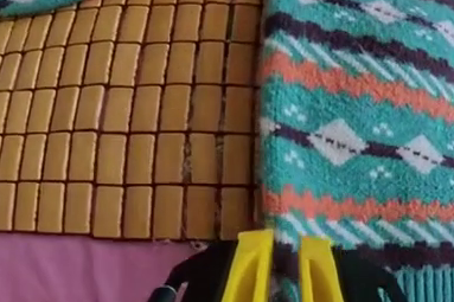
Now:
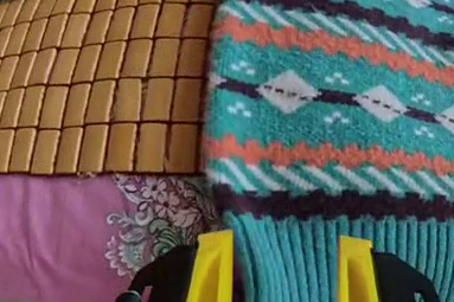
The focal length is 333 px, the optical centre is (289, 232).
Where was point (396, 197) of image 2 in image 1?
[432, 247]
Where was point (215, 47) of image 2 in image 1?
[265, 89]
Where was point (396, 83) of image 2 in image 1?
[435, 131]
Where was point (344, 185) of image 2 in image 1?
[386, 238]
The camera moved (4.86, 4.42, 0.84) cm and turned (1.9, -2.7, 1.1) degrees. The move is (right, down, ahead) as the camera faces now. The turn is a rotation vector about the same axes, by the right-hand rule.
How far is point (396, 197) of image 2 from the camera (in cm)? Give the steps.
Same point in image 1: (432, 247)
Lens distortion: too large to triangulate
Estimated depth ≈ 24.2 cm
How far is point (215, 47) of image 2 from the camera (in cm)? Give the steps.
Same point in image 1: (265, 89)
Lens distortion: too large to triangulate
Estimated depth ≈ 23.2 cm
